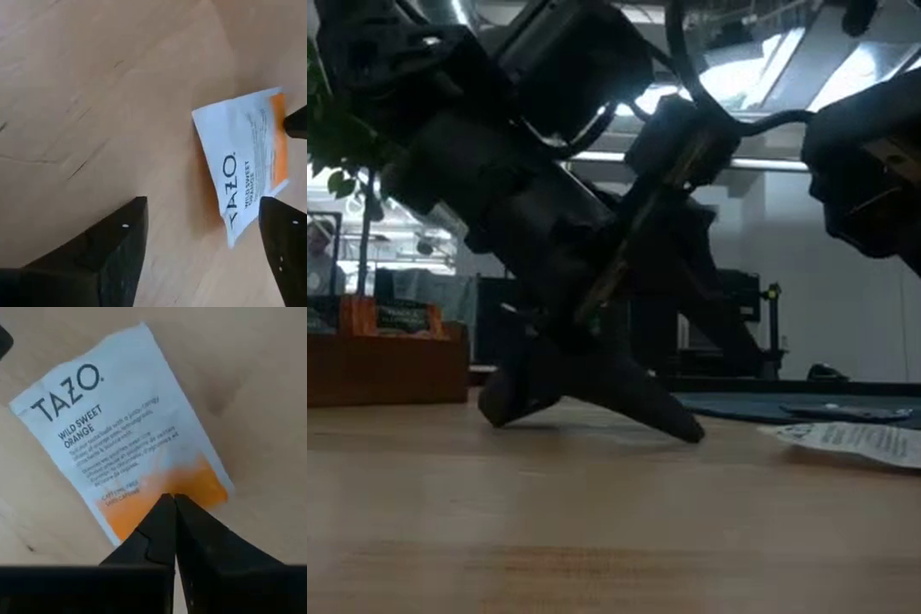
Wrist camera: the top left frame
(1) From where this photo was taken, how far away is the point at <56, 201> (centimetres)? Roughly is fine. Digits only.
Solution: 8
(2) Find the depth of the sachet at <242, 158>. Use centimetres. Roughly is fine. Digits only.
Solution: 14
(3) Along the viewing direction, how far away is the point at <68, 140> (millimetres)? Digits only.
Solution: 86
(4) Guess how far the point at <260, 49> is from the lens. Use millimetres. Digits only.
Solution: 155
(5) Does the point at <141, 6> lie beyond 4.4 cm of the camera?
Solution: Yes
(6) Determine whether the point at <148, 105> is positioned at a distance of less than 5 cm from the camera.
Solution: No
